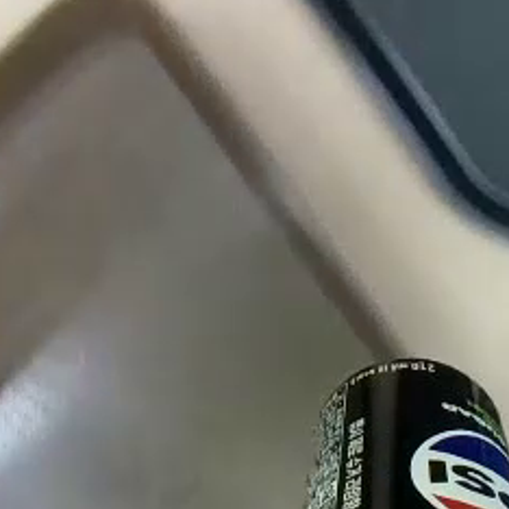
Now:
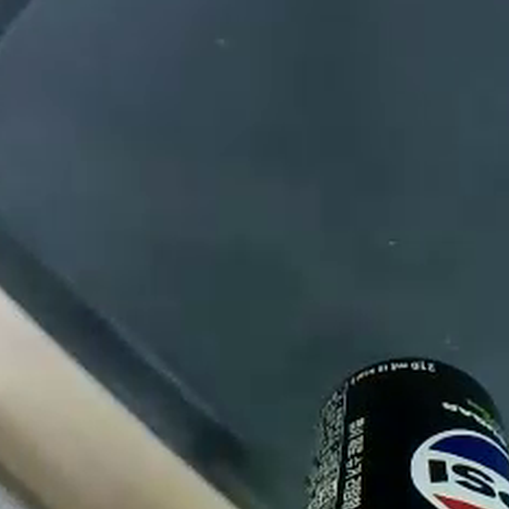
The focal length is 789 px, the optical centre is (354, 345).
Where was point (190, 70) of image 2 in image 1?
out of view
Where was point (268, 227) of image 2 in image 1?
out of view
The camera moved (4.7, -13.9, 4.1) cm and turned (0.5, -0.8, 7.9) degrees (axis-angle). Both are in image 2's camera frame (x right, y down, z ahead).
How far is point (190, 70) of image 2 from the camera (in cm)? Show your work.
In image 1: out of view, so can't triangulate
Depth by eye: about 22.1 cm
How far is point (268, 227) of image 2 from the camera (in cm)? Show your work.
In image 1: out of view, so can't triangulate
Depth by eye: about 23.8 cm
